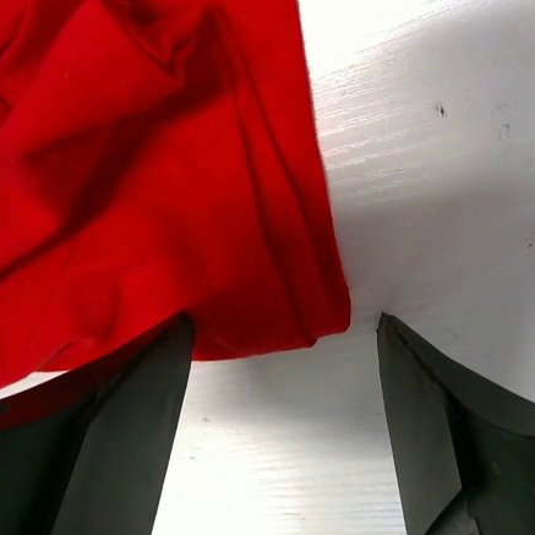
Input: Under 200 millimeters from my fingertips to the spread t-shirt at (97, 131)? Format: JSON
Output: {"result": true}
